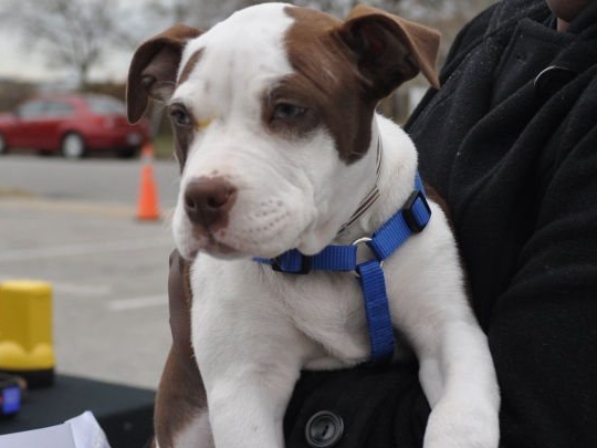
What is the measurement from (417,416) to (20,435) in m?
0.91

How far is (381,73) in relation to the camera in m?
2.03

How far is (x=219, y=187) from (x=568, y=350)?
24.7 inches

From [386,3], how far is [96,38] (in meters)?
23.4

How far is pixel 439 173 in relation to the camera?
7.26ft

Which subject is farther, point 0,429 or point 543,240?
point 0,429

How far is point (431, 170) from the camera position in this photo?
7.40ft

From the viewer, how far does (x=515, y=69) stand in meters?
2.13

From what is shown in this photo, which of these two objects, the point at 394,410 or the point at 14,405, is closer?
the point at 394,410

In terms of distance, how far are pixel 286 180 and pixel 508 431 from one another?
0.57m

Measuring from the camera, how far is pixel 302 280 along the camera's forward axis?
1964 mm

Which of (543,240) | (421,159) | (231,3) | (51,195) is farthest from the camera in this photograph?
(231,3)

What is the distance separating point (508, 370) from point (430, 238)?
0.31 m

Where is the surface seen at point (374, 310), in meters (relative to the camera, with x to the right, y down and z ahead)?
(0.14, 0.16, 1.90)

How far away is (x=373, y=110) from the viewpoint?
205 centimetres

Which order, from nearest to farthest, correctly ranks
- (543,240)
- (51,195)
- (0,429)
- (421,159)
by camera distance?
(543,240) → (421,159) → (0,429) → (51,195)

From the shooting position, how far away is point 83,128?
25.3 m

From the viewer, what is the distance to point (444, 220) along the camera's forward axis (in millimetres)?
2012

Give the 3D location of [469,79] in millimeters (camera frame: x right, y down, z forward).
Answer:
(368, -313, 2270)

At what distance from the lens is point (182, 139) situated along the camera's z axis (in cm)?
204

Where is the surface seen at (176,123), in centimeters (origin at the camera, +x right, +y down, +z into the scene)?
(-24, -20, 204)

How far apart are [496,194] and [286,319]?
17.7 inches

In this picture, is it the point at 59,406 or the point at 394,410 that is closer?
the point at 394,410
